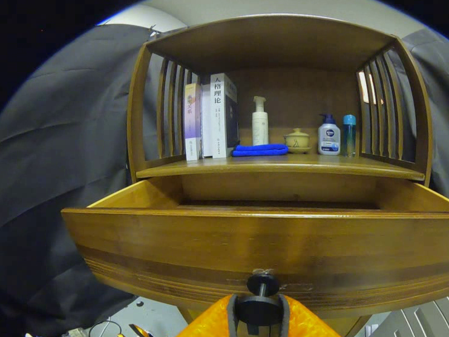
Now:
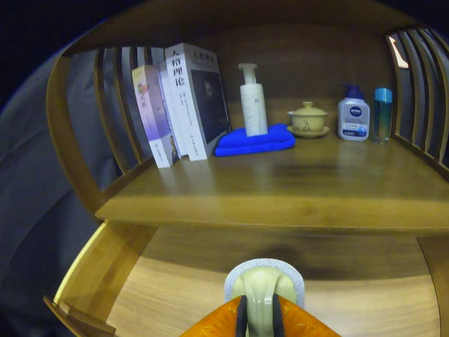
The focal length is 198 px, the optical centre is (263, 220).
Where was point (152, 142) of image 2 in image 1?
[188, 139]
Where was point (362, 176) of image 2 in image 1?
[333, 160]
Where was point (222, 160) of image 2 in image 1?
[237, 158]
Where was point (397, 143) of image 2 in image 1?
[363, 156]
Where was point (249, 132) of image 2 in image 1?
[256, 144]
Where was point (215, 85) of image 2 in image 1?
[234, 111]
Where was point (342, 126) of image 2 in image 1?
[321, 144]
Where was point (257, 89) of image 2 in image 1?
[264, 115]
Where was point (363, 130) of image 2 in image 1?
[335, 147]
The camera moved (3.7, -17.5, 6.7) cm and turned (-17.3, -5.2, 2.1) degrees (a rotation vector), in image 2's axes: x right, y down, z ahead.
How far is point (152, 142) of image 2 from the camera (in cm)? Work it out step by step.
In image 1: (188, 139)
Lens distortion: too large to triangulate
Depth by eye ≈ 27.8 cm
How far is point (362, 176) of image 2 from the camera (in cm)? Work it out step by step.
In image 1: (333, 160)
Lens distortion: too large to triangulate
Depth by eye ≈ 21.6 cm
